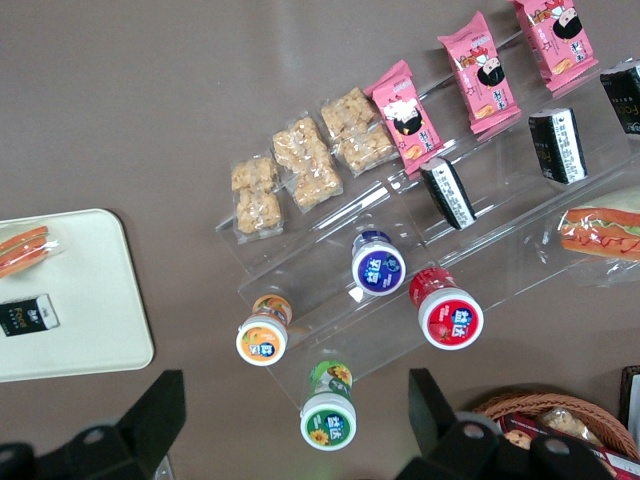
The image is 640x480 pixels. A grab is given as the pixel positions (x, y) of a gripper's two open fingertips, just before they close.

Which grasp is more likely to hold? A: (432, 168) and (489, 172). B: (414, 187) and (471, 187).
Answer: B

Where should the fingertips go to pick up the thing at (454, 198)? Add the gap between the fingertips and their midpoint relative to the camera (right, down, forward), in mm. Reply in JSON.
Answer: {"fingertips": [[423, 203], [465, 180]], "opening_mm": 52, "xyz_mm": [134, -54, 429]}

